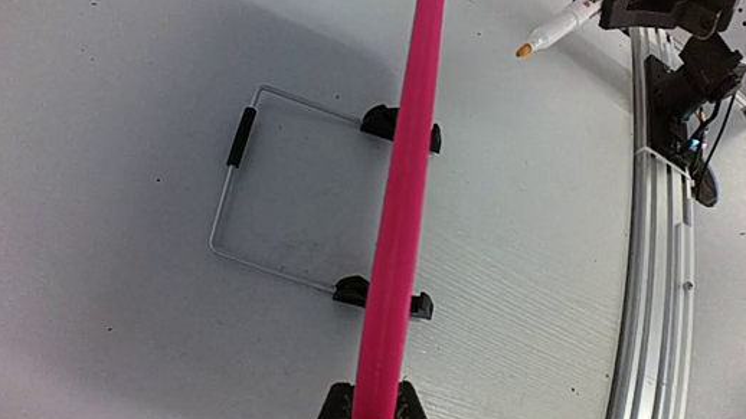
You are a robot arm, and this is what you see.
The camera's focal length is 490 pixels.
<question>If the goal is clearance from the marker located at (585, 7), is the correct sideways move for the gripper right or left?</question>
<answer>left</answer>
<question>For the marker located at (585, 7) to end up at the pink bar located at (403, 208), does it shift right or left?</question>
<answer>left</answer>
<question>When the marker located at (585, 7) is moved to the pink bar located at (403, 208), is the motion up or down in the image?</question>
<answer>down</answer>
<question>Does sliding the marker located at (585, 7) across to the pink bar located at (403, 208) bring it closer to the camera or take it farther from the camera?</question>
<answer>closer</answer>
